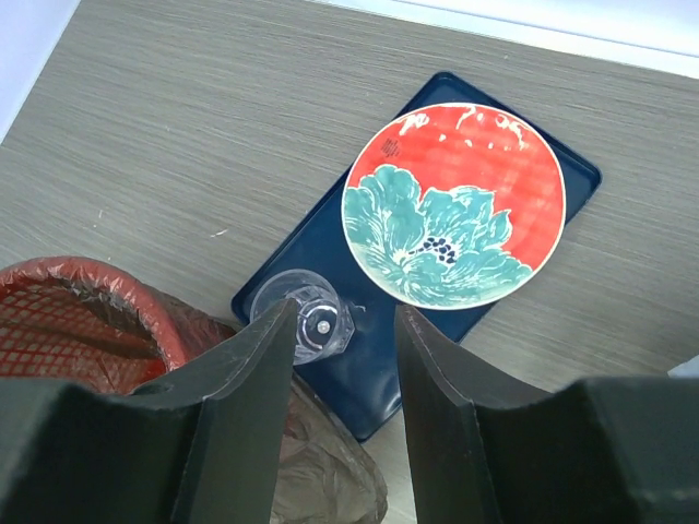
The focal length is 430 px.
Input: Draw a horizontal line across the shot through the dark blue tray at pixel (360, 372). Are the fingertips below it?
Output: no
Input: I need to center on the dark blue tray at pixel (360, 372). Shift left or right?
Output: right
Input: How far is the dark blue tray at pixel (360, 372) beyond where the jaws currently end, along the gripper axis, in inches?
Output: ~4.4 inches
